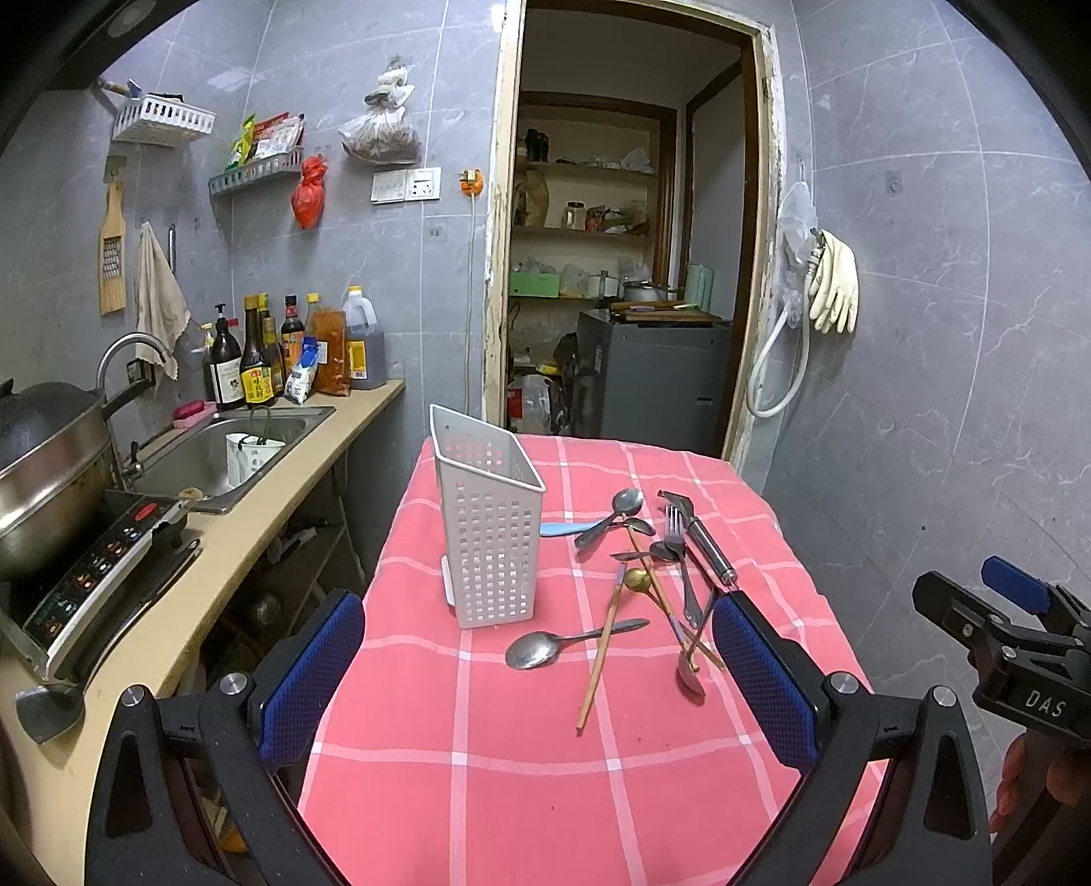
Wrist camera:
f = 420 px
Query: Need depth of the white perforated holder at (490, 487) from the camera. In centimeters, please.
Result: 28.2
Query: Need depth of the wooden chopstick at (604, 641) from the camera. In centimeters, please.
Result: 33.2
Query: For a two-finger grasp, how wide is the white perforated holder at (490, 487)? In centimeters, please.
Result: 7.0
